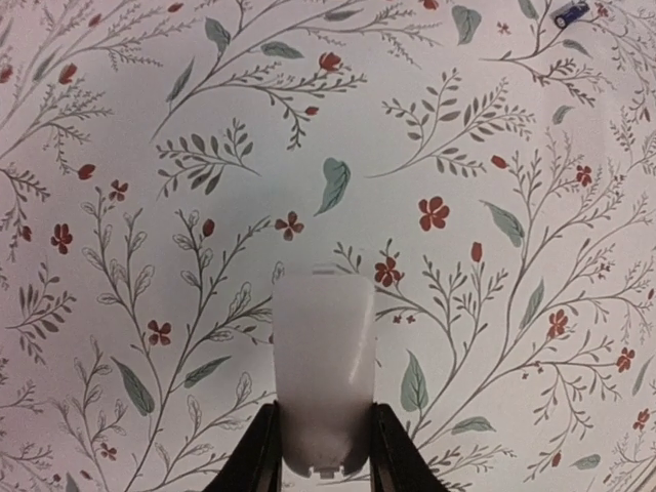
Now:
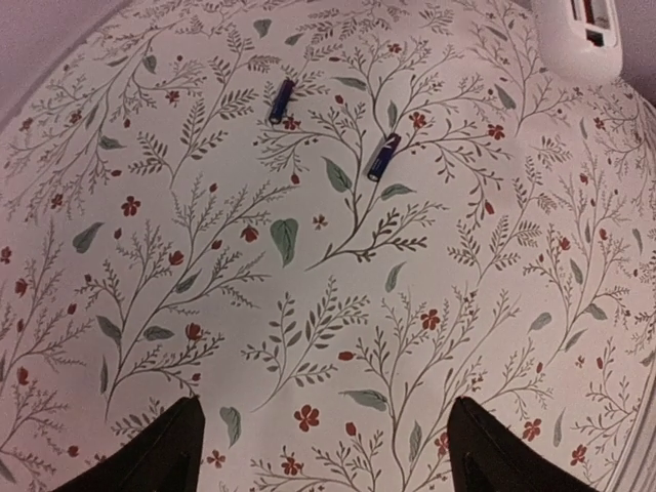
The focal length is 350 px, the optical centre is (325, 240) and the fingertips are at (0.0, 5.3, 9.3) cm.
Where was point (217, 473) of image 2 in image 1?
[281, 245]
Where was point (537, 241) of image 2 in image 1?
out of view
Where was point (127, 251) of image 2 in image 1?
out of view
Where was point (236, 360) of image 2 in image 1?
[373, 109]
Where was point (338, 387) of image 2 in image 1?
[480, 194]
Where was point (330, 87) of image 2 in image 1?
out of view
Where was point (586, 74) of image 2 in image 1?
out of view
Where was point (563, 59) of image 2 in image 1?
out of view
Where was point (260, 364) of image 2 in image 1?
[401, 125]
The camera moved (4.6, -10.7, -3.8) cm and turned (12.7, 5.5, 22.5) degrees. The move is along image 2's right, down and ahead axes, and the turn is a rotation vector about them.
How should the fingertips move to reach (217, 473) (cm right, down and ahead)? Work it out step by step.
Same point in image 1: (281, 245)
Lens distortion: too large to triangulate
Depth by eye ~ 19.0 cm
Right of the camera ~ -7.1 cm
Down from the camera ~ 15.4 cm
Offset = (right, down, depth) - fingertips = (-7.1, 15.4, 19.0) - (0.0, 5.3, 9.3) = (-7.1, 10.1, 9.7) cm
Between the fingers? no
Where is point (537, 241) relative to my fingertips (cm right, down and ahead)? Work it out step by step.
Same point in image 1: out of view, so can't triangulate
Depth by eye ~ 25.0 cm
Right of the camera ~ 17.3 cm
Down from the camera ~ 0.0 cm
Offset = (right, down, depth) - fingertips = (17.3, 0.0, 25.0) - (0.0, 5.3, 9.3) = (17.3, -5.3, 15.7) cm
Between the fingers? no
